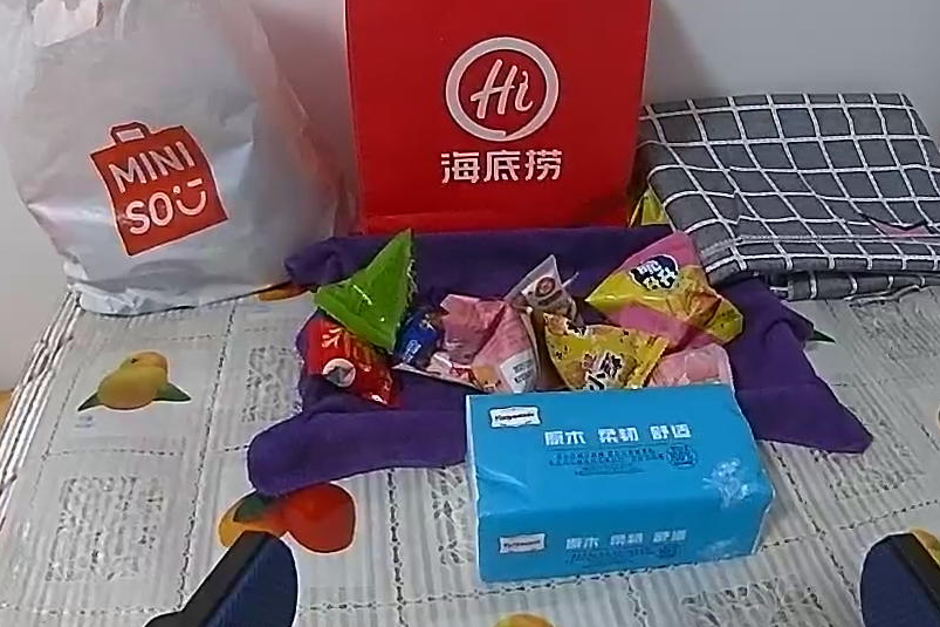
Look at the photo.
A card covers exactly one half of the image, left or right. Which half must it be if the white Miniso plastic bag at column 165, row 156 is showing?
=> right
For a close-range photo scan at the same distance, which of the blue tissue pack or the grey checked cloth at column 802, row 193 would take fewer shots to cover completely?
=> the blue tissue pack
